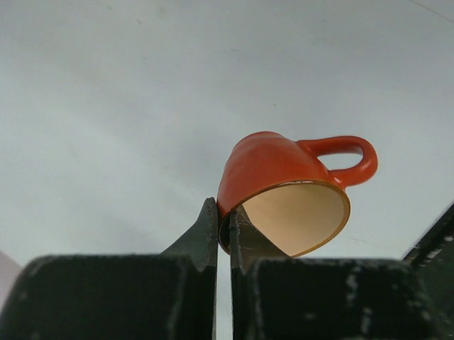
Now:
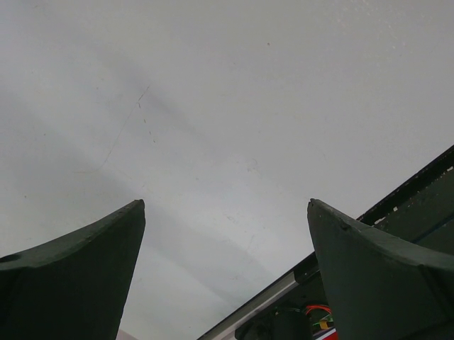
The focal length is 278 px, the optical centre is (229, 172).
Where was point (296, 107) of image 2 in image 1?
hidden
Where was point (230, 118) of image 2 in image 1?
hidden
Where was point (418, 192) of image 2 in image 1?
out of view
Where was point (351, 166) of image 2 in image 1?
[383, 197]
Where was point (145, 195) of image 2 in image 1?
hidden
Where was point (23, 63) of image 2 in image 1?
[102, 155]
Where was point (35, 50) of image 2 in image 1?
[109, 144]
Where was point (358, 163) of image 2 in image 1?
[390, 194]
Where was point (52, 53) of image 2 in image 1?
[120, 144]
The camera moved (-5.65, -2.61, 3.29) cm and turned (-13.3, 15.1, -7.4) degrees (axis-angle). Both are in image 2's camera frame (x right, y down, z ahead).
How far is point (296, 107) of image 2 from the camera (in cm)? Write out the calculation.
Same point in image 1: hidden, so can't triangulate
Depth by eye ≈ 31.6 cm
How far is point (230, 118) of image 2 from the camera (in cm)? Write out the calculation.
Same point in image 1: hidden, so can't triangulate
Depth by eye ≈ 32.8 cm
